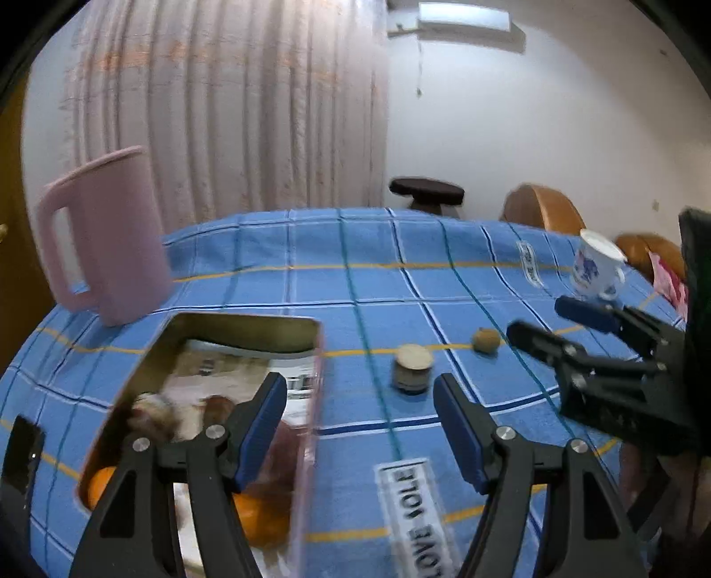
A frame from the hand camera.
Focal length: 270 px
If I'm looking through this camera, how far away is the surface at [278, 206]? It's 1328 millimetres away.
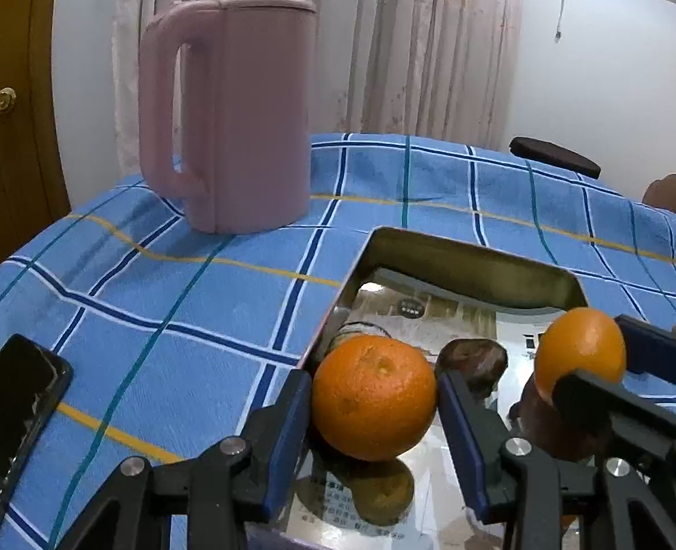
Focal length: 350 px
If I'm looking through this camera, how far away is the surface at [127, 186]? It's 334 millimetres away.
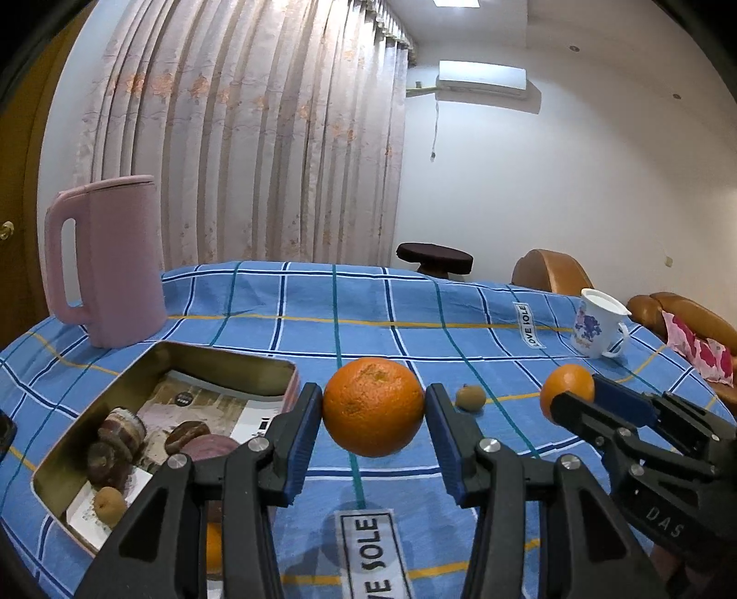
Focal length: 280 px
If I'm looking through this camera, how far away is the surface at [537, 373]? It's 316 millimetres away.
